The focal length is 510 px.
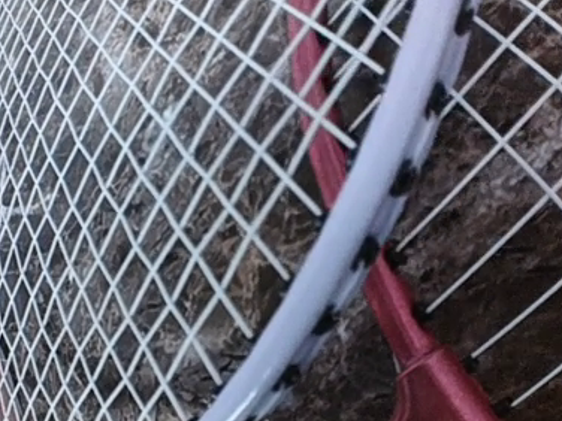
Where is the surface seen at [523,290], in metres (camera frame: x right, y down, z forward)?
(0.038, 0.012, 0.074)

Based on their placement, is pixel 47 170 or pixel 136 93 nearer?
pixel 136 93

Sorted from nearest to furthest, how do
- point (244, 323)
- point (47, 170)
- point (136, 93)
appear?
point (244, 323)
point (136, 93)
point (47, 170)

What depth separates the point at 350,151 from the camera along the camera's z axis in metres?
0.093

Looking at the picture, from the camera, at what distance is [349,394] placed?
9.1 cm

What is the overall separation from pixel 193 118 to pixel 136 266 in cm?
4.1

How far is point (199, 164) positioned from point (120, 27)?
55mm

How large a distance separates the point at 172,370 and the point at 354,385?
5.0cm

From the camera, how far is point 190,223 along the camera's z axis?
11.7 cm

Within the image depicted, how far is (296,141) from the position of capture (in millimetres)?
101

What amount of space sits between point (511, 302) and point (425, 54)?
0.146ft

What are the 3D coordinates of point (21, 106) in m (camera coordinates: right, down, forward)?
(-0.095, -0.040, 0.170)

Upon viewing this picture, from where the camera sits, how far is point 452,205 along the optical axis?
3.24 inches

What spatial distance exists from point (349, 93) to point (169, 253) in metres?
0.057

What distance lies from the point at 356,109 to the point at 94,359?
10.2 centimetres

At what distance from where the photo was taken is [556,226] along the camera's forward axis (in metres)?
0.072

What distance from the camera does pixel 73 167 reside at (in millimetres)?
147

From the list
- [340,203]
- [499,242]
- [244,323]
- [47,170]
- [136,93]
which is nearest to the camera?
[340,203]

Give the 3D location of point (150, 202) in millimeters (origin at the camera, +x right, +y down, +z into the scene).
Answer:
(-33, -2, 125)

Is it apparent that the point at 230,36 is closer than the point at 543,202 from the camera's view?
No

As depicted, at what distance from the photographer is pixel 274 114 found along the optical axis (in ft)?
0.342

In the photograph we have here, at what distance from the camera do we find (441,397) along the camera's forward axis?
7.3 centimetres

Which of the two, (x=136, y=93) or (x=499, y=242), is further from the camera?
(x=136, y=93)
